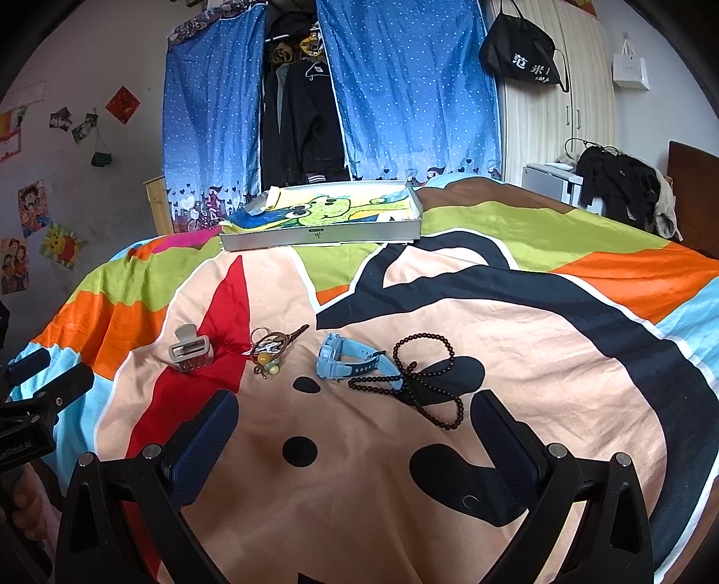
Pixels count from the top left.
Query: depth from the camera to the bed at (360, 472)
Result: ~0.181 m
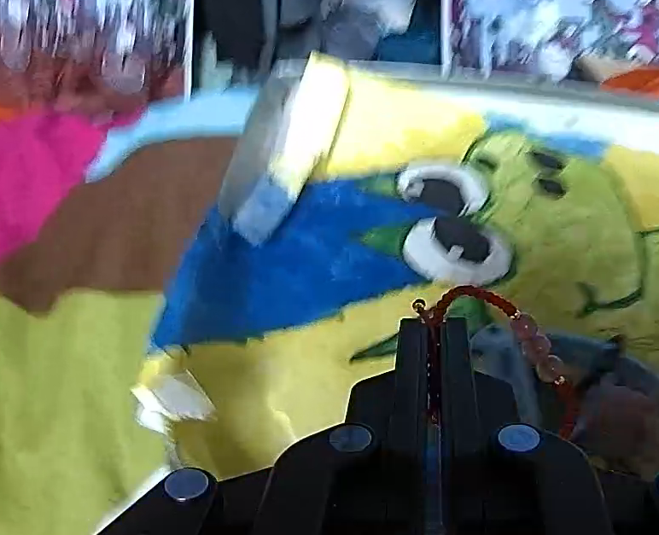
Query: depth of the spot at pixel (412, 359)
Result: ~0.104 m
